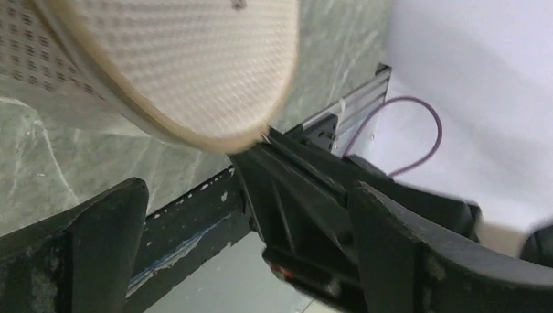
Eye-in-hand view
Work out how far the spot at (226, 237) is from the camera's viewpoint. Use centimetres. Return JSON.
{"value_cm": 48.0}
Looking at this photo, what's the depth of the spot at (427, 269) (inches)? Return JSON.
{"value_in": 3.1}
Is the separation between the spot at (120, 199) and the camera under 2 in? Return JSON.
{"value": false}
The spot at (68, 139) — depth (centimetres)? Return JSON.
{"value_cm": 25.9}
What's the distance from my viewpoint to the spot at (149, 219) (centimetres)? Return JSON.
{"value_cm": 36.1}
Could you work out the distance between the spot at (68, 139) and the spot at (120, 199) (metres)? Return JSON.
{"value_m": 0.169}
